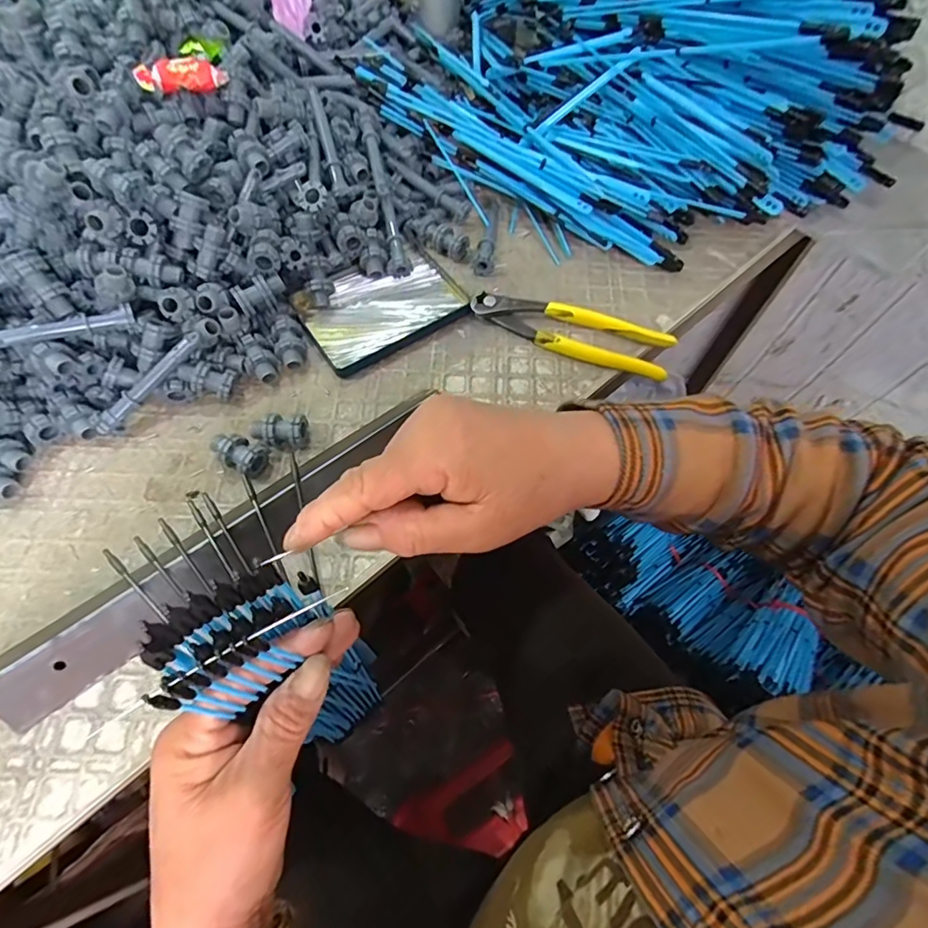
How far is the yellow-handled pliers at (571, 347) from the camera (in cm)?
42.6
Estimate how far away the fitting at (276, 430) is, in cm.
37.2
